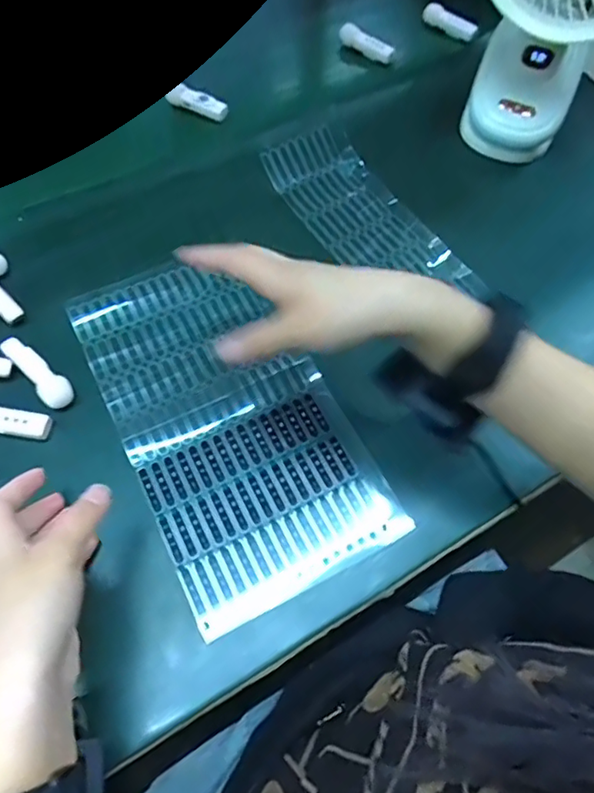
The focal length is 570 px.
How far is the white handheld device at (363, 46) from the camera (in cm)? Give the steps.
Opposite edges: (339, 29), (392, 61)
True size ≈ 6.5 cm
Apparent size = √((392 - 339)² + (61 - 29)²) = 62 px
Distance from the camera = focal length · true size / apparent size = 570 · 6.5 / 62 = 59.8 cm
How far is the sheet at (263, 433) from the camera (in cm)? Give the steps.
Opposite edges: (135, 276), (306, 590)
True size ≈ 25.2 cm
Apparent size = √((306 - 135)² + (590 - 276)²) = 358 px
Distance from the camera = focal length · true size / apparent size = 570 · 25.2 / 358 = 40.1 cm
